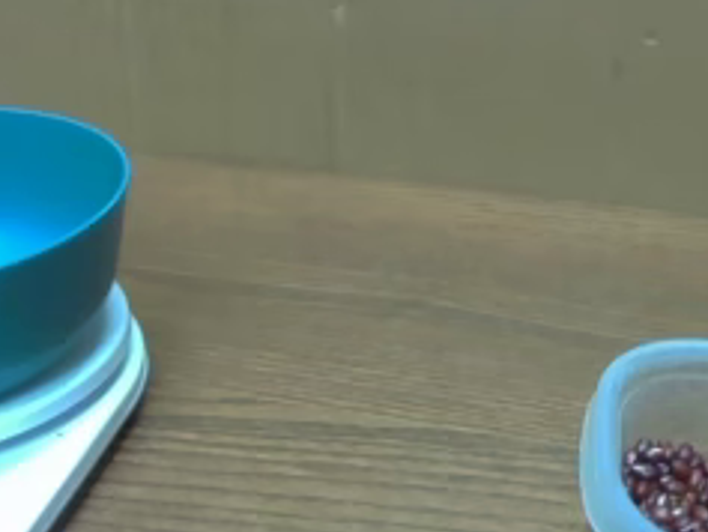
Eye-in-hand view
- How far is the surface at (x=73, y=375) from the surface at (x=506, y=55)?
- 339 mm
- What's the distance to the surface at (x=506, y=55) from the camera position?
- 592 mm
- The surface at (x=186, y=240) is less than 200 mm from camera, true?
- no
